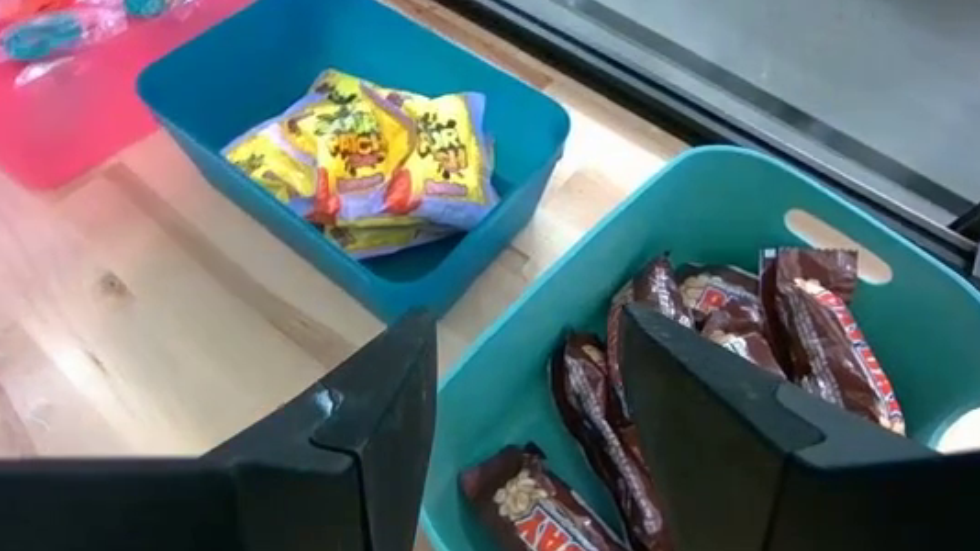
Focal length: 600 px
[request] Which side should I shove the pink plastic bin near (46, 127) from, right or left, so it slides out of the frame across the closer side edge?
[reply] right
[request] Turning the picture 90 degrees clockwise into portrait, which half would hold the blue plastic bin near (226, 81), the bottom or top?
[reply] top
